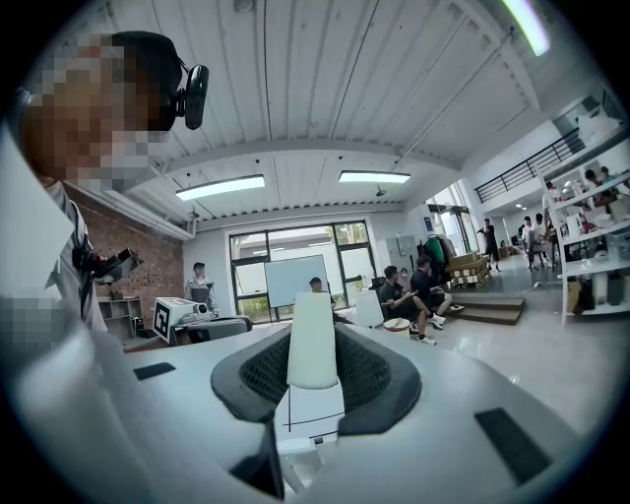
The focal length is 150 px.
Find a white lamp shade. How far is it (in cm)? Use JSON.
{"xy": [368, 315], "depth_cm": 74.0}
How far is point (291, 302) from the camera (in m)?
2.73
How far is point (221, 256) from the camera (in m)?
3.00
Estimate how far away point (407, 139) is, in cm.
162.6
